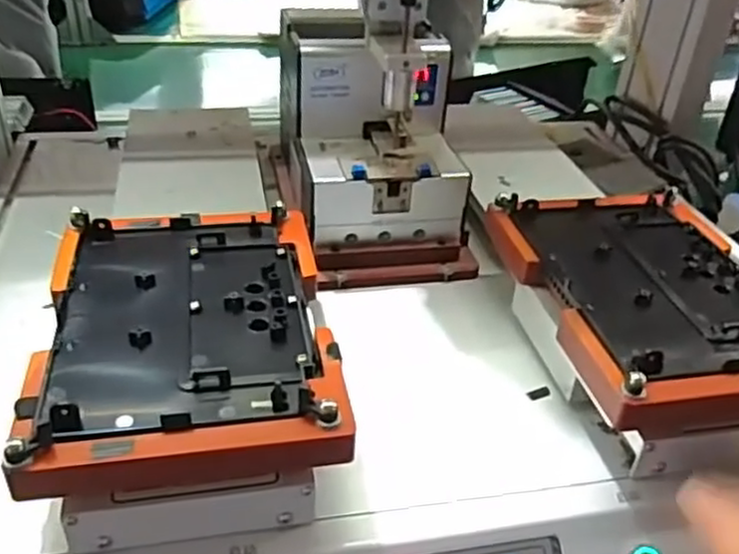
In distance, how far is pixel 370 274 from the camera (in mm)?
557

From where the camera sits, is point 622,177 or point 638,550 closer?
point 638,550

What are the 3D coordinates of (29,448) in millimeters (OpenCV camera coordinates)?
(-151, 76, 316)

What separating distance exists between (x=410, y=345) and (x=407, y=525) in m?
0.14

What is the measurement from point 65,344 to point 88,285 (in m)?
0.06

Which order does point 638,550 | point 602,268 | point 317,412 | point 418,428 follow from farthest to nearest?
1. point 602,268
2. point 418,428
3. point 638,550
4. point 317,412

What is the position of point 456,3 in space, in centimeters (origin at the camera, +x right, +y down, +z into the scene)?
(15.4, -48.4, 126.3)

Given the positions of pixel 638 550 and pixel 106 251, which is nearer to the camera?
pixel 638 550

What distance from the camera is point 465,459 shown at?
42.4 centimetres

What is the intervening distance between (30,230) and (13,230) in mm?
13

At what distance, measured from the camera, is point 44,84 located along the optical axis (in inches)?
37.64

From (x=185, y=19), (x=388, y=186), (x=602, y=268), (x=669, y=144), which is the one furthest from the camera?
(x=185, y=19)

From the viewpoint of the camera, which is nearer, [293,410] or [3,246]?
[293,410]

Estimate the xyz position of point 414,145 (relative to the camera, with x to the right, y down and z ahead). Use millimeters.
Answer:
(37, -106, 577)

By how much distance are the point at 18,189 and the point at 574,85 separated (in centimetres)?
88.7

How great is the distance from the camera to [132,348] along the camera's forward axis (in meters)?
0.38

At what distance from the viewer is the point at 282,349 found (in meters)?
0.40

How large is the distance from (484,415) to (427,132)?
258 millimetres

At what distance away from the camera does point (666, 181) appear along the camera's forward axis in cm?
70.5

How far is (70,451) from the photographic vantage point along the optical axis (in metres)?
0.32

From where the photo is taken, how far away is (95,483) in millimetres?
333

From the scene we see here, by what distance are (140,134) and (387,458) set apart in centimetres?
43.0

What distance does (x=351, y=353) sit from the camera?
479 mm
